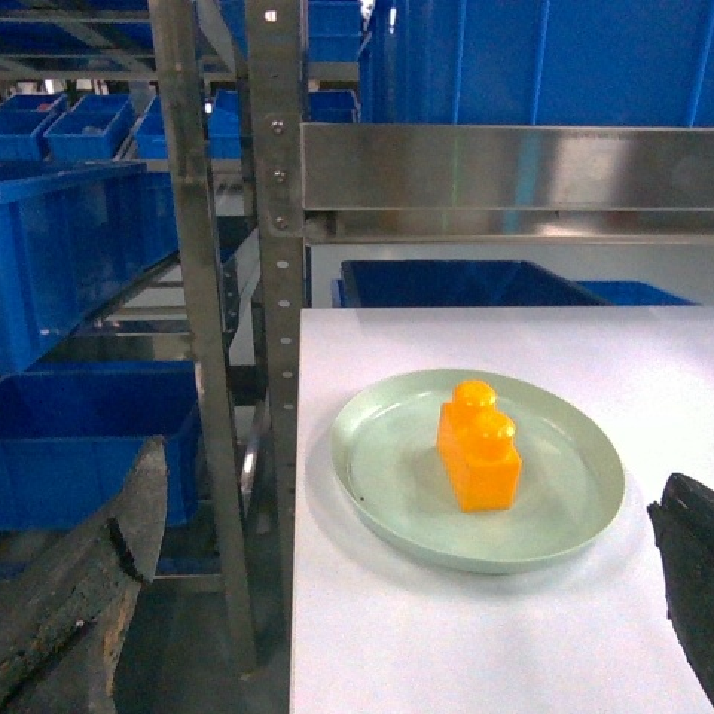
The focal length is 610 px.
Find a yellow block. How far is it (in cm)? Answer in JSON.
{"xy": [481, 448], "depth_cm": 33.5}
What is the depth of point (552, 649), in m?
0.28
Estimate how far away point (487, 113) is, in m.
0.49
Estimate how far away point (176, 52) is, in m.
0.55
